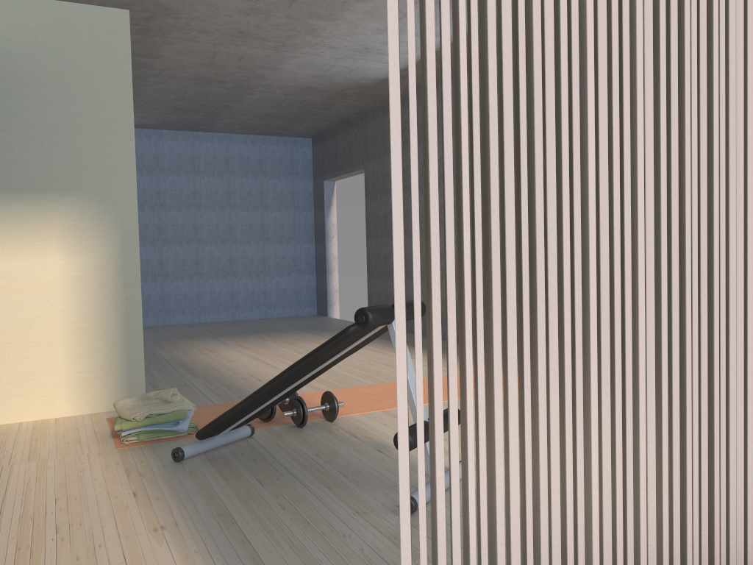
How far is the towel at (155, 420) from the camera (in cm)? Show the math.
Endpoints: (114, 424), (187, 411)
Real size ≈ 40.5 cm
Size in the image = sqrt((187 - 114)^2 + (424 - 411)^2) = 74 px
Focal length ≈ 650 px
Depth = focal length * real size / size in the image = 650 * 40.5 / 74 = 355.7 cm
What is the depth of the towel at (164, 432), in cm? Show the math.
Endpoints: (121, 440), (197, 425)
Real size ≈ 42.7 cm
Size in the image = sqrt((197 - 121)^2 + (440 - 425)^2) = 77 px
Depth = focal length * real size / size in the image = 650 * 42.7 / 77 = 360.5 cm
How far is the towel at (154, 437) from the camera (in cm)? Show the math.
Endpoints: (121, 439), (195, 429)
Real size ≈ 41.3 cm
Size in the image = sqrt((195 - 121)^2 + (439 - 429)^2) = 75 px
Depth = focal length * real size / size in the image = 650 * 41.3 / 75 = 357.9 cm
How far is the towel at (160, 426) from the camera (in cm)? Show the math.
Endpoints: (121, 433), (190, 419)
Real size ≈ 38.9 cm
Size in the image = sqrt((190 - 121)^2 + (433 - 419)^2) = 70 px
Depth = focal length * real size / size in the image = 650 * 38.9 / 70 = 361.2 cm
